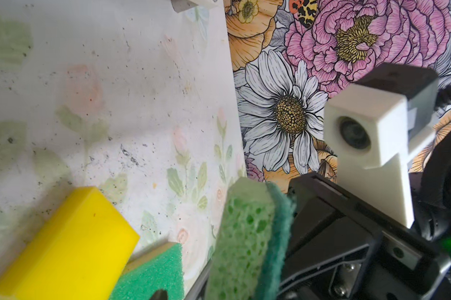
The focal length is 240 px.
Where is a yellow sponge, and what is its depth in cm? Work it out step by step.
Position in the image: (60, 279)
Edges: (37, 235), (109, 295)
Size in pixels = √((109 - 37)² + (295 - 235)²) = 94 px
Actual size ≈ 7.2 cm
Distance from the camera = focal length × actual size / size in pixels = 240 × 7.2 / 94 = 18.4 cm
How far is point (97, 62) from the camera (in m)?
0.242
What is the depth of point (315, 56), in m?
0.633
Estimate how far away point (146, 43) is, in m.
0.315
